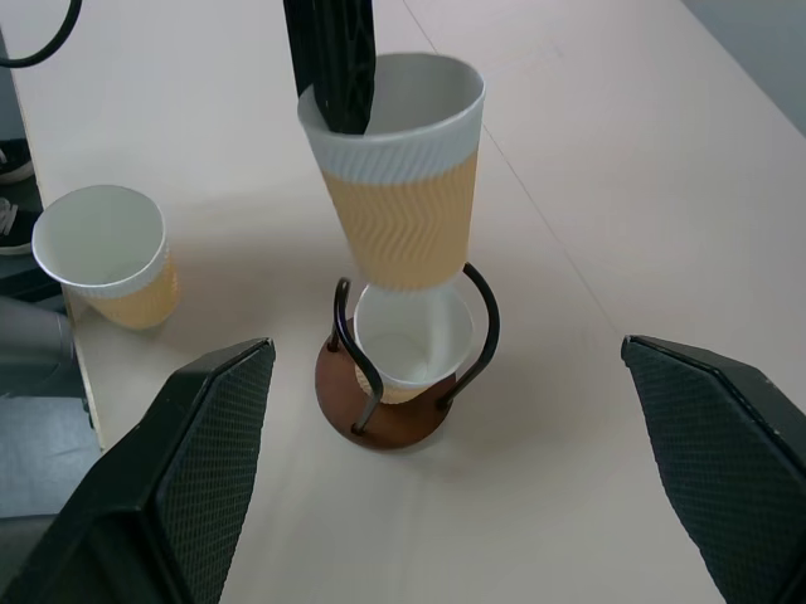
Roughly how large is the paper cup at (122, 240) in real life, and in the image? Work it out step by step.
True span ≈ 7.0 cm
Opposite edges: (82, 296), (152, 202)
Span in the image = √((152 − 82)² + (296 − 202)²) = 117 px
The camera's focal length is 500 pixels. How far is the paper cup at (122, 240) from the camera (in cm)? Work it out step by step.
Depth = focal length × true span / span in the image = 500 × 7.0 / 117 = 29.9 cm
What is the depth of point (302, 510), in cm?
31.9
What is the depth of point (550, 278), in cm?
42.2
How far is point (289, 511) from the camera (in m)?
0.318
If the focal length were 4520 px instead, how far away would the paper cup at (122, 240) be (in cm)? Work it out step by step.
Depth = focal length × true span / span in the image = 4520 × 7.0 / 117 = 270.4 cm
